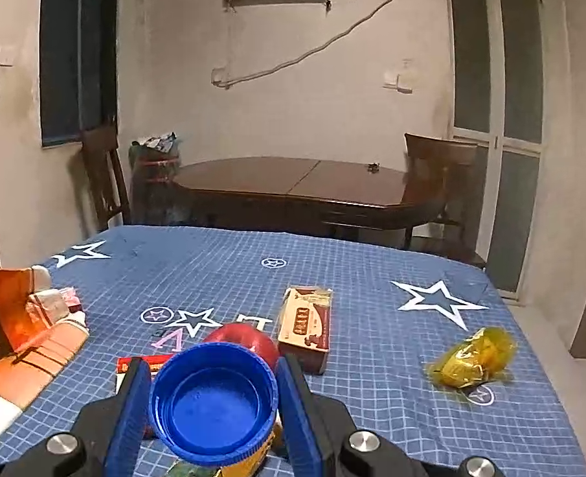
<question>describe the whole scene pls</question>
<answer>A two-fingered gripper with blue pads is holding a round blue cap above a blue checked cloth printed with white stars. On the cloth are a small red and cream carton, a round red object, a crinkly yellow packet and some orange and white striped fabric at the left. Behind it is a room with a dark wooden table, wooden chairs and worn plaster walls.</answer>
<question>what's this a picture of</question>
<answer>It's a gripper's view of a blue cap held between its fingers over a cloth-covered surface with small items, with a dining table and chairs in the background.</answer>
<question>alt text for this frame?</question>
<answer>A gripper holds a round blue cap over a surface covered in blue star-patterned cloth with a few small items on it.</answer>
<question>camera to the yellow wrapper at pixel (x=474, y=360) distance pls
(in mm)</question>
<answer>It's roughly 352 mm from the lens.</answer>
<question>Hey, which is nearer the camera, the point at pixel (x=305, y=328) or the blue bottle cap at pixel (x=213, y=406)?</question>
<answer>The blue bottle cap is in front.</answer>
